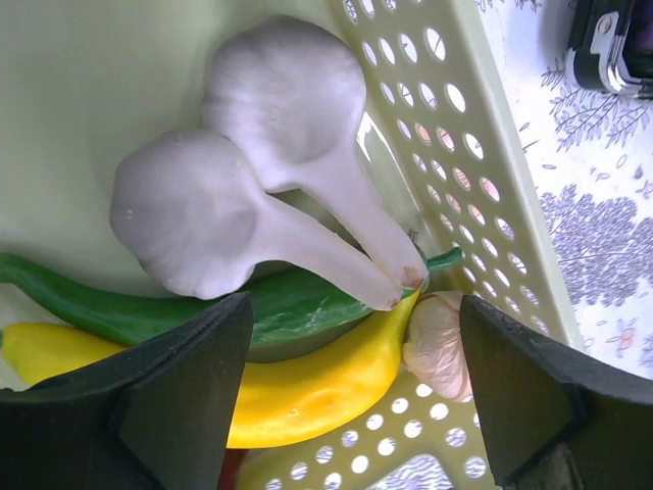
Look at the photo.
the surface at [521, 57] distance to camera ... 18.8 cm
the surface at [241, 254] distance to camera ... 16.3 cm
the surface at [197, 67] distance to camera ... 16.1 cm
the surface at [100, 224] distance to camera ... 17.4 cm
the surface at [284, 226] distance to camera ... 15.8 cm
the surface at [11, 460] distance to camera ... 5.5 cm
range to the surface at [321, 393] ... 18.7 cm
